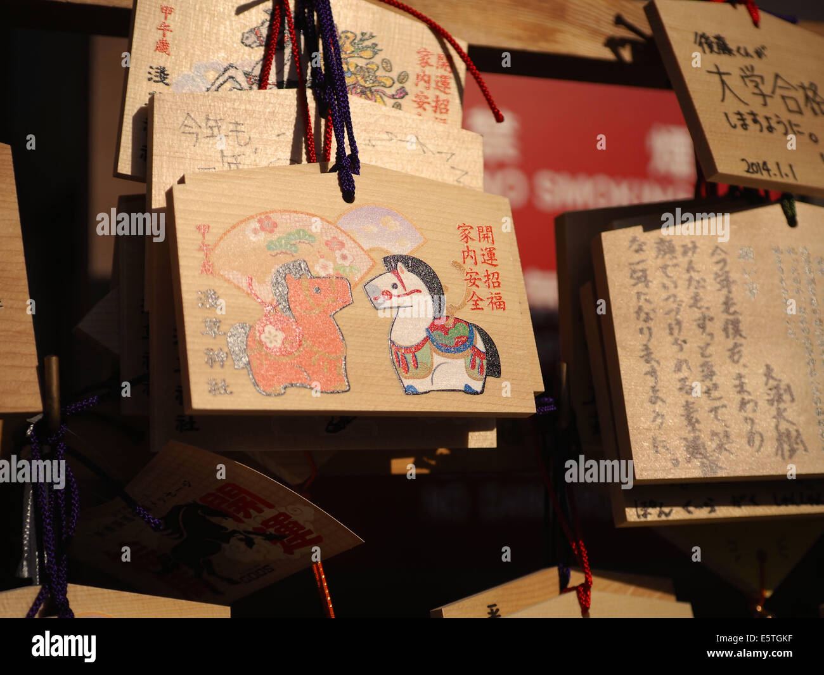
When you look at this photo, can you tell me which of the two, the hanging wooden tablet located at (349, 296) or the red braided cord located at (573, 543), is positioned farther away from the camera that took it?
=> the red braided cord
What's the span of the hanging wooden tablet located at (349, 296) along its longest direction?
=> about 5.3 inches
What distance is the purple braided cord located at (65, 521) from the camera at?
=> about 15.1 inches
